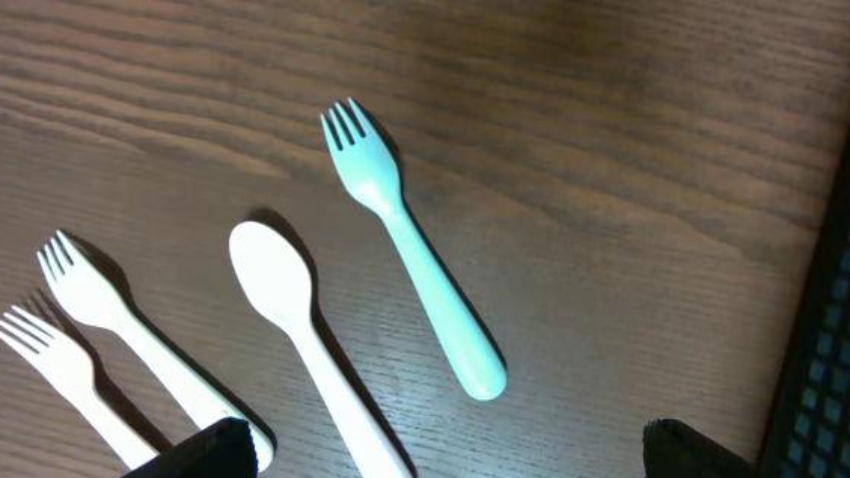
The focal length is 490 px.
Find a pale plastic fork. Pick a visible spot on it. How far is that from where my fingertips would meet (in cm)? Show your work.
Where the fingertips would meet: pixel (436, 446), depth ≈ 9.5 cm
Pale plastic fork: pixel (365, 163), depth ≈ 22.8 cm
Forward = object depth - fingertip depth = 22.8 - 9.5 = 13.3 cm
Right of the fingertips ≈ -3.4 cm
Down from the fingertips ≈ -8.4 cm
Total distance = √(forward² + right² + down²) = √(13.3² + (-3.4)² + (-8.4)²) = 16.1 cm
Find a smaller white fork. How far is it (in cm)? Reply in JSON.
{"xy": [47, 347], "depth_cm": 25.0}
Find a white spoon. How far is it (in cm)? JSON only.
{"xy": [267, 261], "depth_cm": 23.5}
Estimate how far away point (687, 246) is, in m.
0.233
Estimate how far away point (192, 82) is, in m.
0.238
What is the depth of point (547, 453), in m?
0.245
